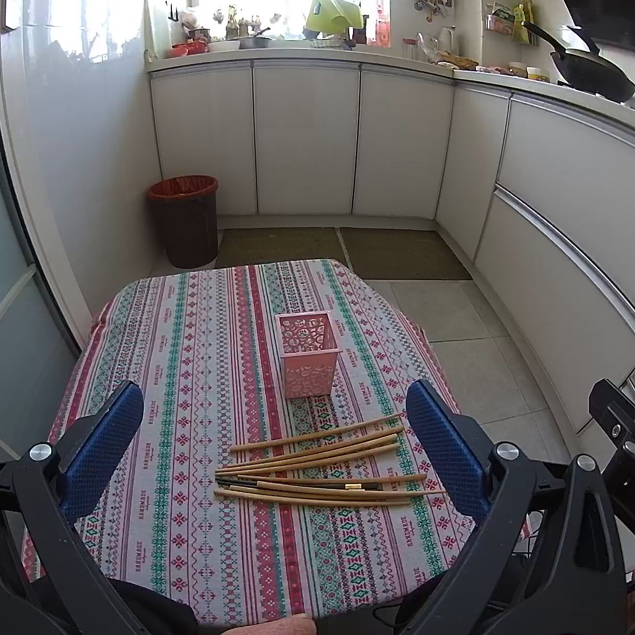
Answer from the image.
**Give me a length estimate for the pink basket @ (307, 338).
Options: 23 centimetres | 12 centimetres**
12 centimetres

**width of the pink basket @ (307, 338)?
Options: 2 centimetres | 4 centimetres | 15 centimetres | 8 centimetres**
8 centimetres

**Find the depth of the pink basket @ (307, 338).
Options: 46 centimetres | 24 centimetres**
46 centimetres

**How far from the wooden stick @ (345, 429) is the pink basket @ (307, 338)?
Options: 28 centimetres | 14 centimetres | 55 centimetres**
14 centimetres

